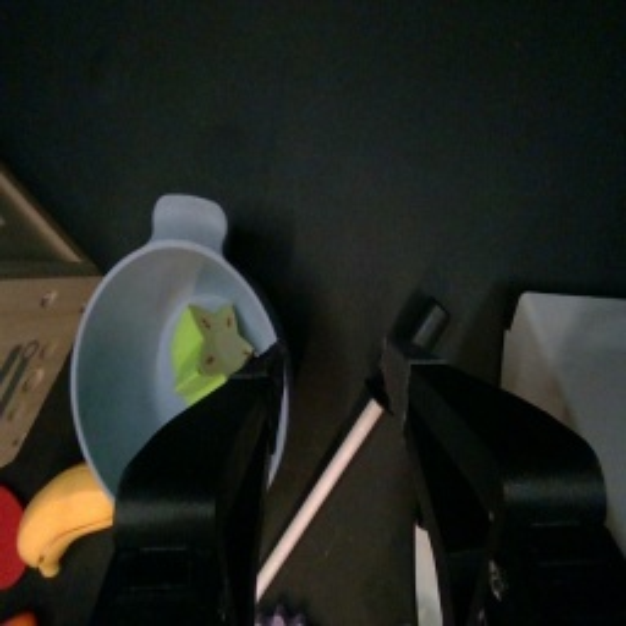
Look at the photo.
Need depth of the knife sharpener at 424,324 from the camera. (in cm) 21.8 cm
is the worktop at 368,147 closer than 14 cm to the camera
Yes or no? No
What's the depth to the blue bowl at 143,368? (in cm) 23.9 cm
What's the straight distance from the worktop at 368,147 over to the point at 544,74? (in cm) 10.0 cm
